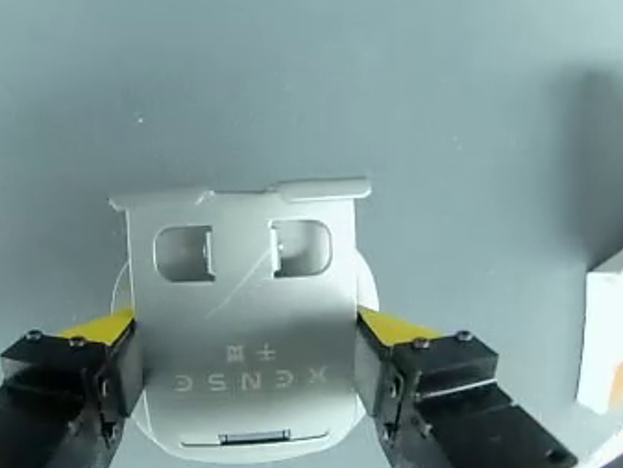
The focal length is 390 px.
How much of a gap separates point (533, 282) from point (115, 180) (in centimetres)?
30.1

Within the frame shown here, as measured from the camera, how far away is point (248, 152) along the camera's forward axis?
21.3 centimetres

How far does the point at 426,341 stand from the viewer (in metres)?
0.089

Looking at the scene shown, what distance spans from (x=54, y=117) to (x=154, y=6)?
9.2 cm

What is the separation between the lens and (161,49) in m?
0.194

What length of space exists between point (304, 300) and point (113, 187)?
0.148 metres

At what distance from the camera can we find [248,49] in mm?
205

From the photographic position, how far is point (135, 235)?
0.099 metres

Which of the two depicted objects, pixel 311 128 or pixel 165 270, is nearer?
pixel 165 270

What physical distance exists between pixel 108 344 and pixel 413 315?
7.93 inches

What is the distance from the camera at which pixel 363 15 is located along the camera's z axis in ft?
0.709

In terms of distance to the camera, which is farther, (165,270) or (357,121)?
(357,121)

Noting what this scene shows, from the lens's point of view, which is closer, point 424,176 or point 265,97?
point 265,97

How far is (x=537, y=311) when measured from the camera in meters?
0.273

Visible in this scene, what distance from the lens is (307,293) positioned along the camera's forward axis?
4.30 inches

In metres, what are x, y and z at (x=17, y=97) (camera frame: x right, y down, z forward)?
(-0.179, -0.079, 0.178)

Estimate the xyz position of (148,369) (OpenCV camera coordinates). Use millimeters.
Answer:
(-47, 42, 105)
